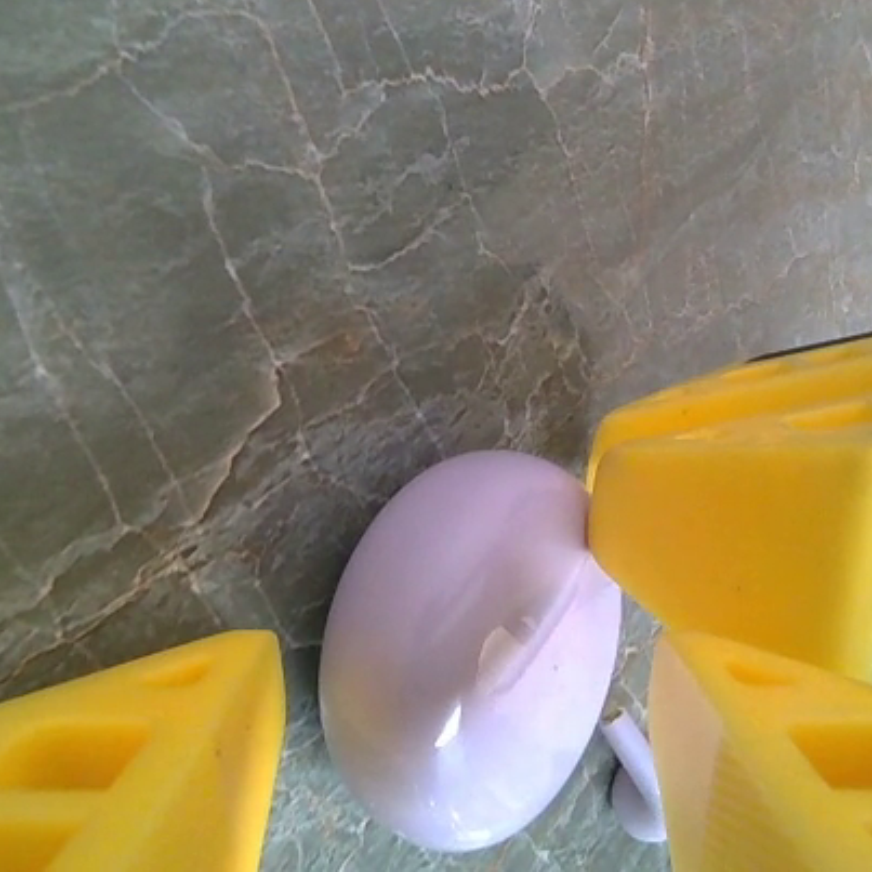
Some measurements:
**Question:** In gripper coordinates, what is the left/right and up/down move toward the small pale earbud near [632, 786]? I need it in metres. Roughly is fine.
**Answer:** Right by 0.03 m and down by 0.07 m

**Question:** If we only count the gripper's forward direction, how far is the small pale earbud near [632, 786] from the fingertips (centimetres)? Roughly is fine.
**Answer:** 4 cm

